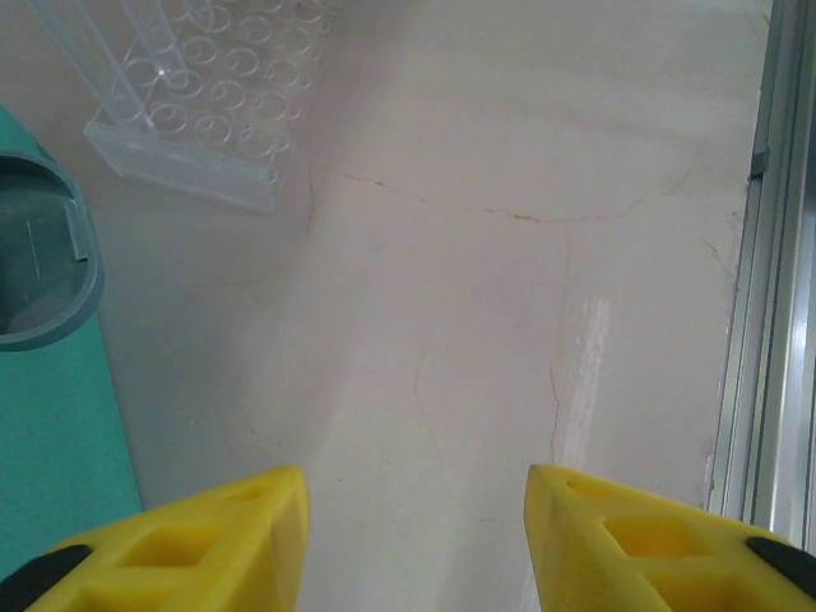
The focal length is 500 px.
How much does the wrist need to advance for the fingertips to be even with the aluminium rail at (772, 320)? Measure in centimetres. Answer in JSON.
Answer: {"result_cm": 16.4}
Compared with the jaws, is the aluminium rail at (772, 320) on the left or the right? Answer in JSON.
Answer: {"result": "right"}
